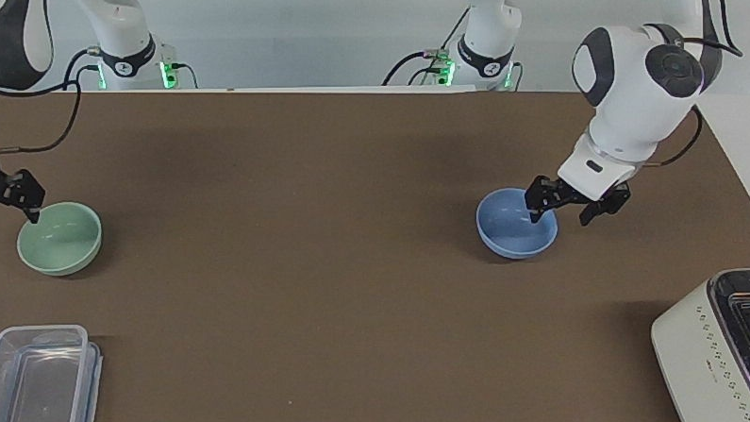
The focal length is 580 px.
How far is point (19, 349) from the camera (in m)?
0.90
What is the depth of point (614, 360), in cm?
91.4
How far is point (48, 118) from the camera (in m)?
1.19
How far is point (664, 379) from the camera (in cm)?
89.0
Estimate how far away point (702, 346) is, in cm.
80.0
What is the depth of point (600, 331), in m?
0.94
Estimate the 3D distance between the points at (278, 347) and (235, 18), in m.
1.23
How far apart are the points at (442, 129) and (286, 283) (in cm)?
48.0
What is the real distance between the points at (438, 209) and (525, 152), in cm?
23.9
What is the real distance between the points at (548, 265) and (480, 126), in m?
0.34
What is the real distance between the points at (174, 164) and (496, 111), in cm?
67.4
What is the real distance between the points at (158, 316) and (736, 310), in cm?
83.2
